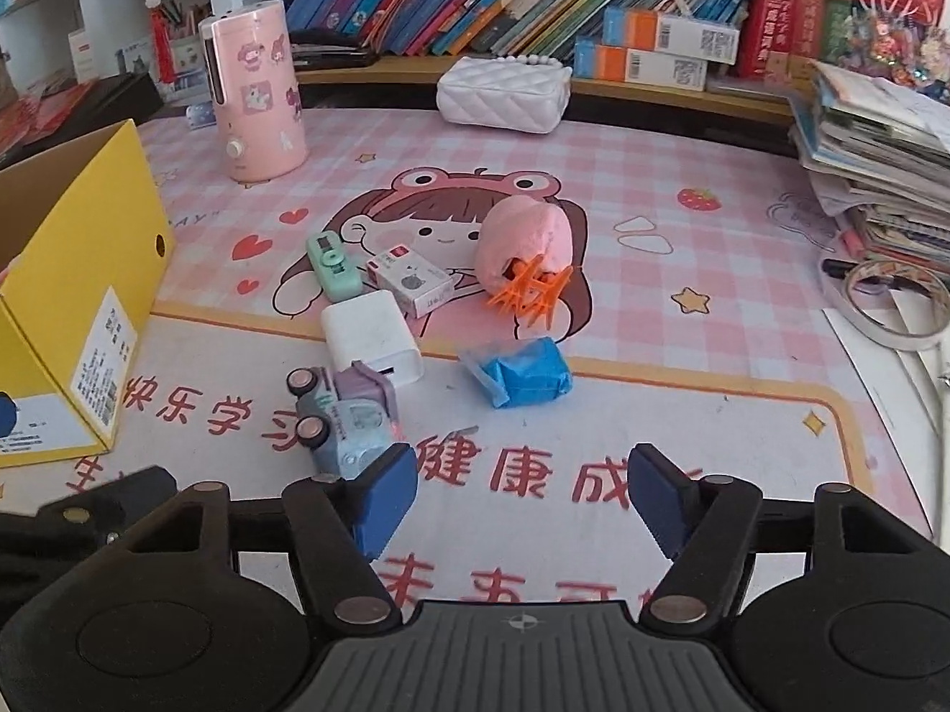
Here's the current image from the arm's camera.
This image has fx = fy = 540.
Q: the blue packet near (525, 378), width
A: around 2.9 cm
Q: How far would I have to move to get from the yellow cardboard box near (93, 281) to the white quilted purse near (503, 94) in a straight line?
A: around 38.9 cm
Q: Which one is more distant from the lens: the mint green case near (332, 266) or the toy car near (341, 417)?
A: the mint green case
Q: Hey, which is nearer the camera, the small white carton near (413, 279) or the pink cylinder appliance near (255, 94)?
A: the small white carton
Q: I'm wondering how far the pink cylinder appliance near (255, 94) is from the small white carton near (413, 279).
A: around 25.9 cm
